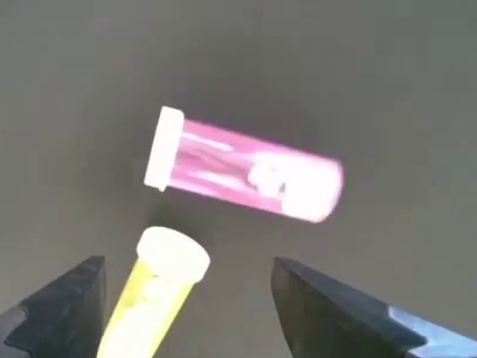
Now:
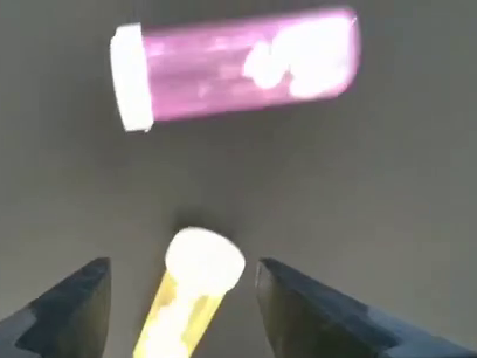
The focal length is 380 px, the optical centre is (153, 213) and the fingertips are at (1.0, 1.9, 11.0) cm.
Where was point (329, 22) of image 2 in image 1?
[323, 170]
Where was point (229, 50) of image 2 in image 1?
[243, 158]
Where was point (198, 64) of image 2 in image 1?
[216, 159]
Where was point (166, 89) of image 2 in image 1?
[187, 166]
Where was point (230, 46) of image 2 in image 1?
[245, 155]
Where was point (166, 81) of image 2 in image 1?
[189, 160]
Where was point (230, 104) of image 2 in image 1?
[233, 199]
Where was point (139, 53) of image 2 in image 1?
[176, 133]
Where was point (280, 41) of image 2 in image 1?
[282, 166]
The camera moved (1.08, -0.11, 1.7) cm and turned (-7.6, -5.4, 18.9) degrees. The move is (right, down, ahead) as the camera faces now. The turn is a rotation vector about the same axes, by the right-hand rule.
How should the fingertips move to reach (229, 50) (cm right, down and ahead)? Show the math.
Same point in image 1: (243, 158)
Lens distortion: small
Corrected for the turn = (243, 158) rotated by (7.6, 5.4, -18.9) degrees = (252, 70)
Parallax in x = 252 − 229 = 23 px
Pixels from centre = 252 − 153 = 99 px
Depth = (focal length × move right − pixels from centre × move ahead) / parallax = (380 × 1.08 − 99 × 1.7) / 23 = (410.4 − 168.3) / 23 = 242.1 / 23 = 10.5 cm
Right of the camera = (x − centre x) × depth / focal length = (229 − 153) × 10.5 / 380 = 2.1 cm
Down from the camera = (y − centre y) × depth / focal length = (50 − 213) × 10.5 / 380 = -4.5 cm
Offset = (right, down, depth) − fingertips = (2.1, -4.5, 10.5) − (1.0, 1.9, 11.0) = (1.1, -6.4, -0.5) cm
Between the fingers? no
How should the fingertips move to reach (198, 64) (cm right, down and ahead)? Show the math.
Same point in image 1: (216, 159)
Lens distortion: small
Corrected for the turn = (216, 159) rotated by (7.6, 5.4, -18.9) degrees = (225, 81)
Parallax in x = 225 − 198 = 27 px
Pixels from centre = 225 − 153 = 72 px
Depth = (focal length × move right − pixels from centre × move ahead) / parallax = (380 × 1.08 − 72 × 1.7) / 27 = (410.4 − 122.4) / 27 = 288 / 27 = 10.7 cm
Right of the camera = (x − centre x) × depth / focal length = (198 − 153) × 10.7 / 380 = 1.3 cm
Down from the camera = (y − centre y) × depth / focal length = (64 − 213) × 10.7 / 380 = -4.2 cm
Offset = (right, down, depth) − fingertips = (1.3, -4.2, 10.7) − (1.0, 1.9, 11.0) = (0.3, -6.1, -0.3) cm
Between the fingers? no
